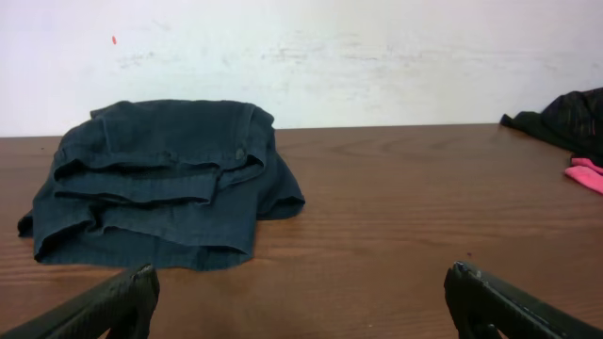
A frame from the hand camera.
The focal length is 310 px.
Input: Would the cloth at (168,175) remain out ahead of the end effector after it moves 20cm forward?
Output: yes
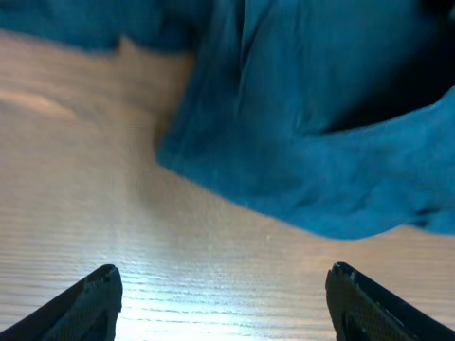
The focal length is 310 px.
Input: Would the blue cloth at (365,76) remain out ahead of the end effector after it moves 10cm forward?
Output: yes
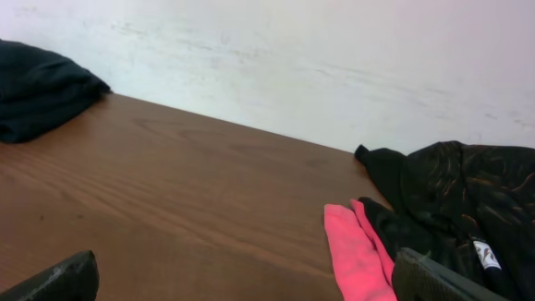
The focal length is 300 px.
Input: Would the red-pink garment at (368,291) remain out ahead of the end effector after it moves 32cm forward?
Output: no
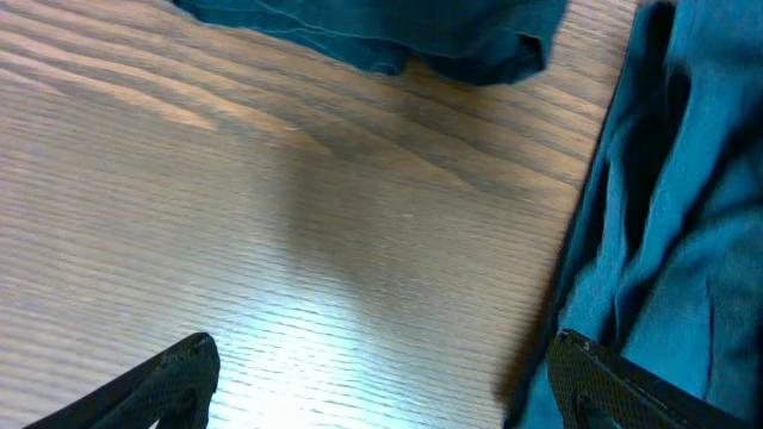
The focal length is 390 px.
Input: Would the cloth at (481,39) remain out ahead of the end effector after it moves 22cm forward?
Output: no
